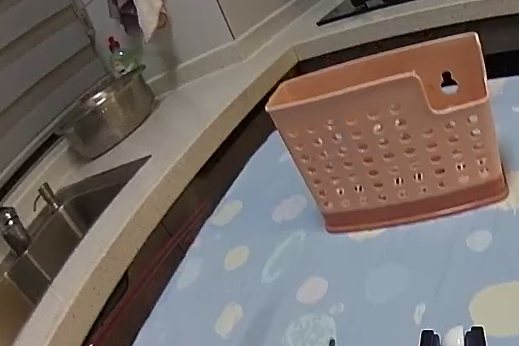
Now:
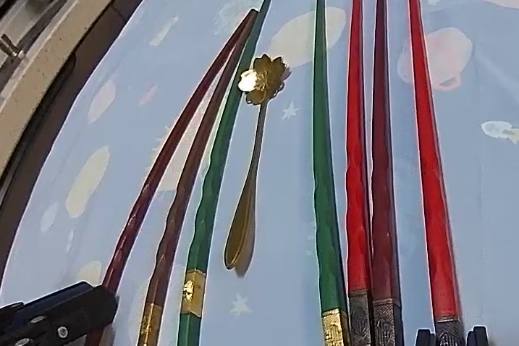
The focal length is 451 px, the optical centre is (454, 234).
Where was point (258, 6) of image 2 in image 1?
out of view
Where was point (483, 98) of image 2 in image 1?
out of view
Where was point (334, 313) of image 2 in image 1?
out of view
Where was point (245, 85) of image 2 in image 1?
out of view
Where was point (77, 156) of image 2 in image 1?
out of view
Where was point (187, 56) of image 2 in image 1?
out of view
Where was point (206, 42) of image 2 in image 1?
out of view
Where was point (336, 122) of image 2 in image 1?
out of view
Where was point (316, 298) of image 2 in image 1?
out of view
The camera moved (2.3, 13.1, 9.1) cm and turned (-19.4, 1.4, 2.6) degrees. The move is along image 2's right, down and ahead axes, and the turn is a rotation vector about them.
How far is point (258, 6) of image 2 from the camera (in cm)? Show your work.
In image 1: out of view, so can't triangulate
Depth ≈ 25.7 cm
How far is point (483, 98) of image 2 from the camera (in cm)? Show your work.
In image 1: out of view, so can't triangulate
Depth ≈ 16.8 cm
